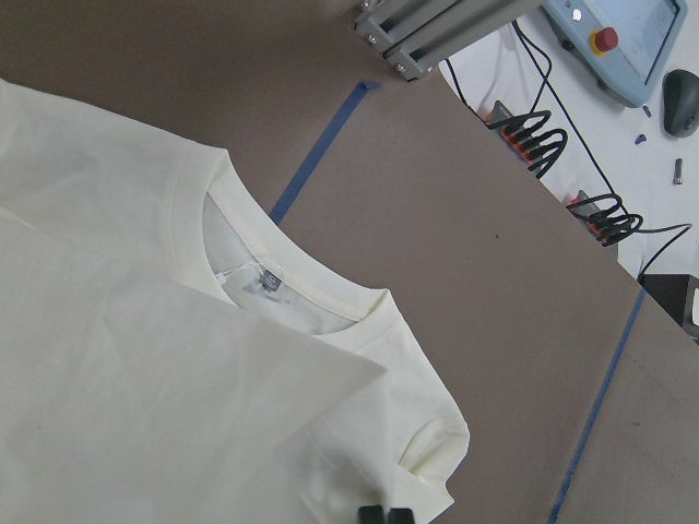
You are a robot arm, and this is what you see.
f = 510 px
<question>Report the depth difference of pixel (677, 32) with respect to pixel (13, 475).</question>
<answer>roughly 503 millimeters</answer>
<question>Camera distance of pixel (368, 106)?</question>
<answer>roughly 412 millimeters</answer>
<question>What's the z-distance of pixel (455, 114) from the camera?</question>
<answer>roughly 455 millimeters</answer>
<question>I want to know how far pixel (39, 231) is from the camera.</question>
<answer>roughly 288 millimeters</answer>
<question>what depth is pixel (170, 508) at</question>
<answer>roughly 248 millimeters</answer>
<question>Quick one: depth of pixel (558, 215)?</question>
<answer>roughly 516 millimeters</answer>
